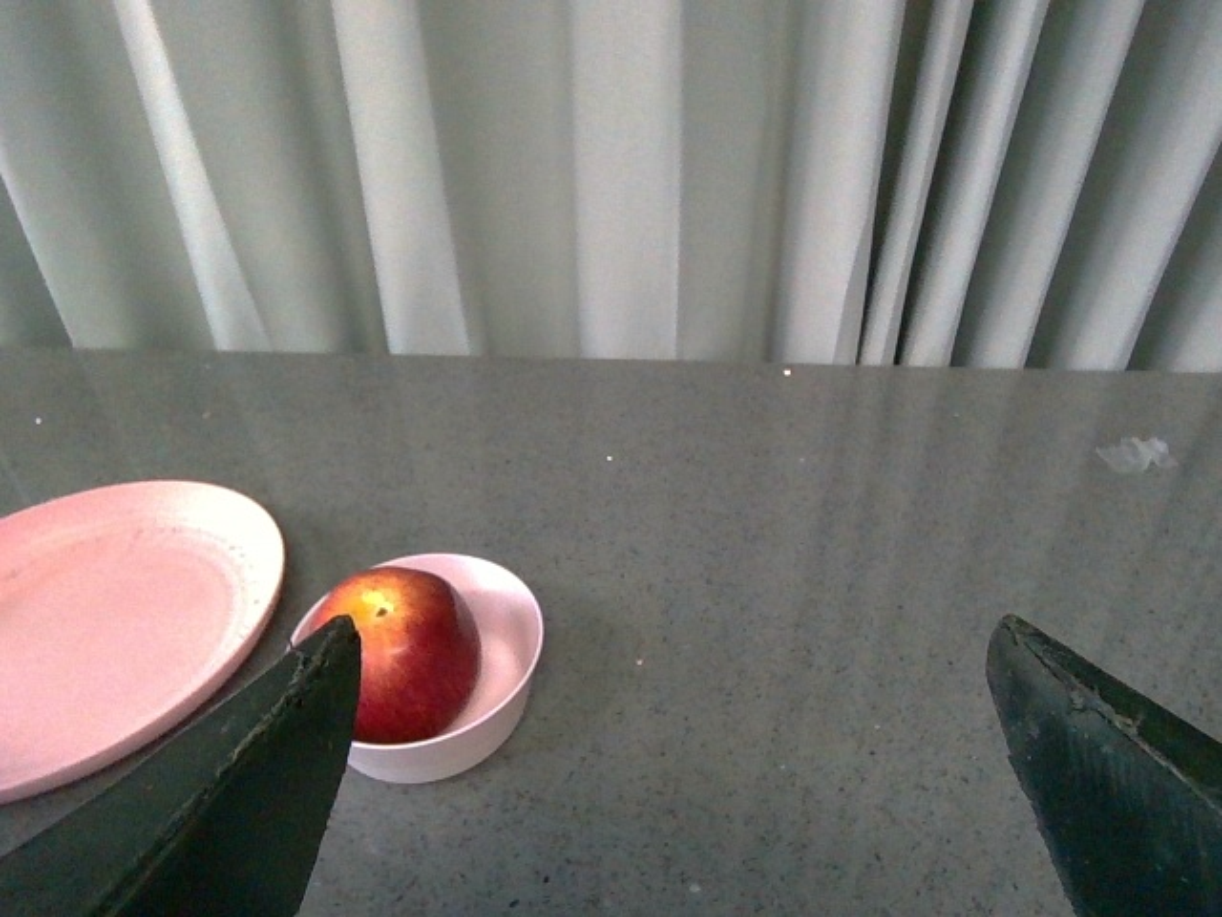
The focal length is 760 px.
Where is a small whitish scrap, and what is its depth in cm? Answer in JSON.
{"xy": [1138, 453], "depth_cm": 58.2}
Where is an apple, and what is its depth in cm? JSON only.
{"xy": [400, 652], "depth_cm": 33.0}
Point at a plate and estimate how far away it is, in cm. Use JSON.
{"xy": [113, 614], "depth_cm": 43.5}
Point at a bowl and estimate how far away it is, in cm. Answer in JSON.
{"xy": [501, 633], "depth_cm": 40.2}
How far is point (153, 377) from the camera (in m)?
0.70
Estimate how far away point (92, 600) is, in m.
0.44
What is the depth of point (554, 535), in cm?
49.7
